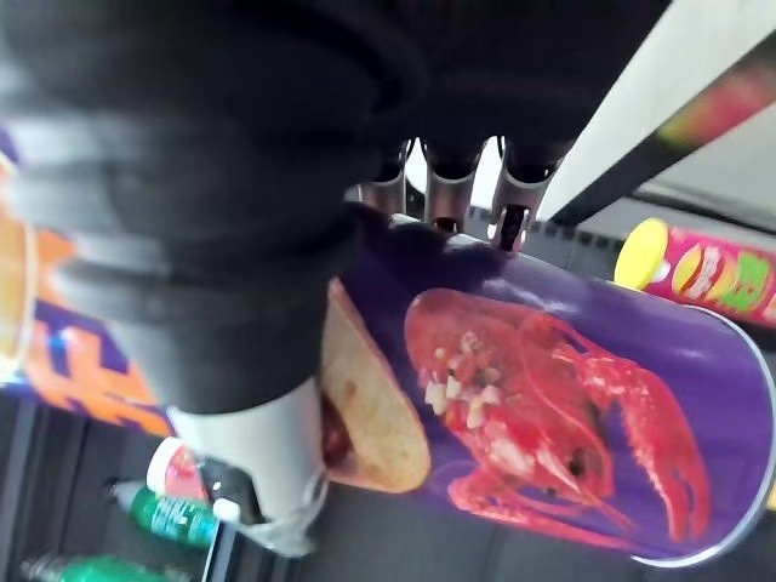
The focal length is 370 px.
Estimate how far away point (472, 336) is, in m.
0.09
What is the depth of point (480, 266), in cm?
9.8
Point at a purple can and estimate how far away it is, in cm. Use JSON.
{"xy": [597, 412], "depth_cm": 9.2}
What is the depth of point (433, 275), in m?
0.09
